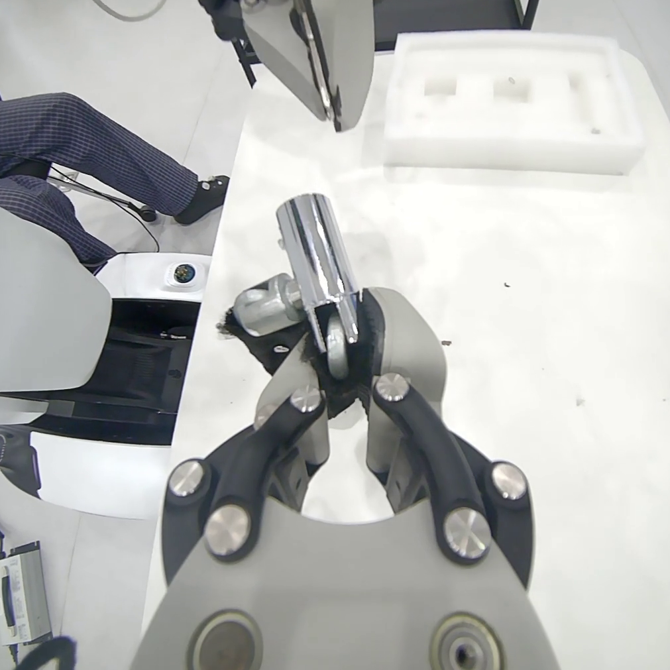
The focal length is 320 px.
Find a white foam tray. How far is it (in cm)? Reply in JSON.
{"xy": [511, 103], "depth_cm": 37.8}
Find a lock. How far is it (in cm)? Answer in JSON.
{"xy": [314, 250], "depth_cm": 10.1}
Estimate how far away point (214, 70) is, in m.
1.564
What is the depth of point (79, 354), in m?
0.387
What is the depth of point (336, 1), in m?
0.094
